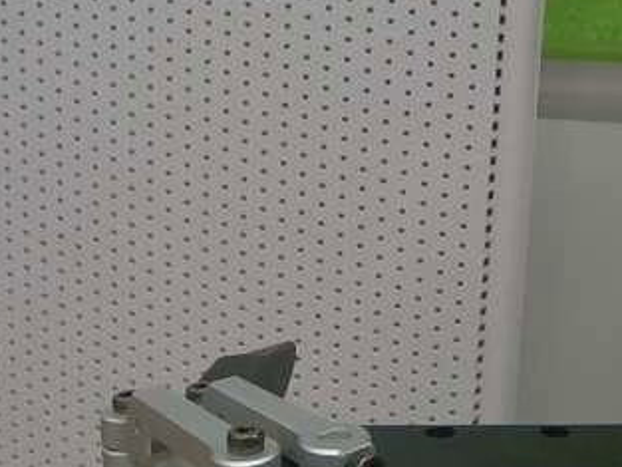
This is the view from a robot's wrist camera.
<question>Give me the depth of the spot at pixel (167, 26). (Unit: meters) Round it.</question>
<answer>0.67</answer>
<question>From where this photo was taken, how far away is the spot at pixel (253, 307), in meters? Round it.</question>
<answer>0.69</answer>
<question>What's the range from the camera to the spot at pixel (253, 154), in meters? Round it.</question>
<answer>0.67</answer>
